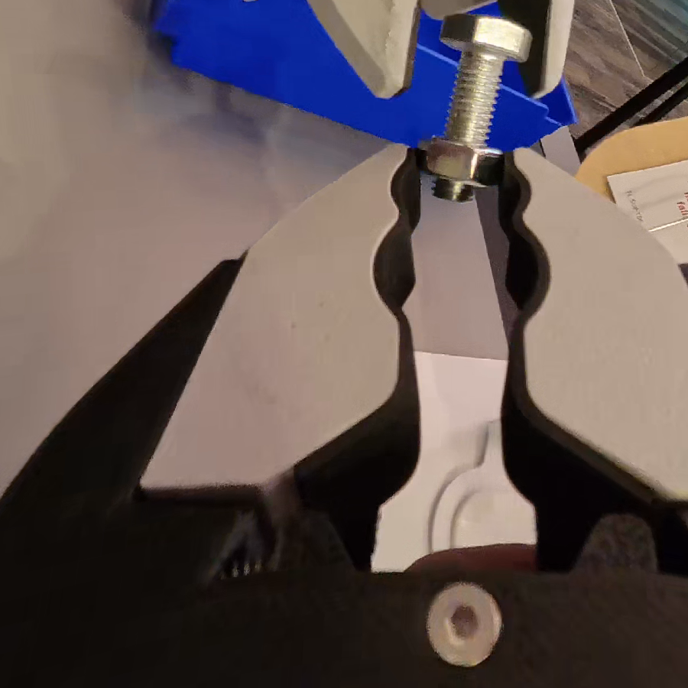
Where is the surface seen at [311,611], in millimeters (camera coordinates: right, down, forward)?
(-2, 21, 59)

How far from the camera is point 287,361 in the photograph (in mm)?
84

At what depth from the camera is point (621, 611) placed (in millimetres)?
54

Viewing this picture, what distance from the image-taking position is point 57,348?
30.2cm

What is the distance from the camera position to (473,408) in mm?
410

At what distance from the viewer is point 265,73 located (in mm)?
382

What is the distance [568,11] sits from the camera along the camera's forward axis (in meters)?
0.114

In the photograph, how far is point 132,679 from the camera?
0.191 feet

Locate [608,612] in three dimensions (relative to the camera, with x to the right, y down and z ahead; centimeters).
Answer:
(2.2, 2.2, 5.5)

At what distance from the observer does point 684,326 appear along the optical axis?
0.256ft

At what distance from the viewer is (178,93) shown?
37.7 centimetres
